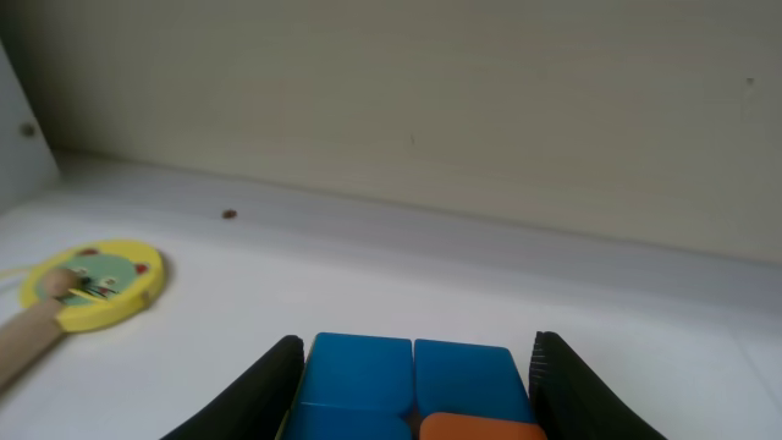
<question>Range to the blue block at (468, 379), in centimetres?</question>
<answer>about 8.7 cm</answer>
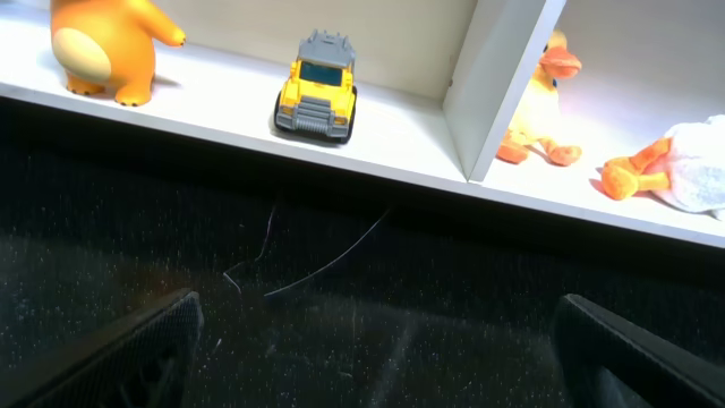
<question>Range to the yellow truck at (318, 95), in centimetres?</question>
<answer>about 27.3 cm</answer>
